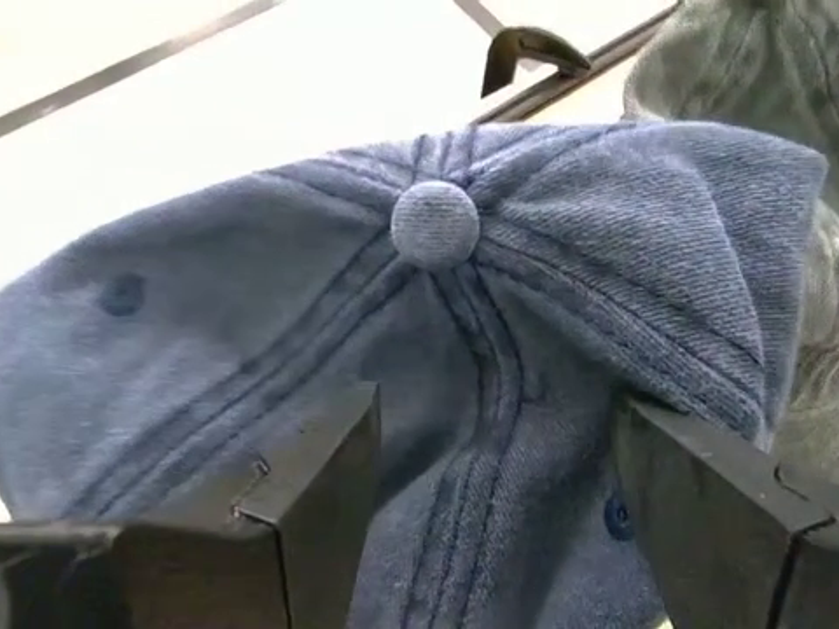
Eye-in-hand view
Estimate the straight-line distance from the gripper tips to the top button. Give it in mm. about 39 mm
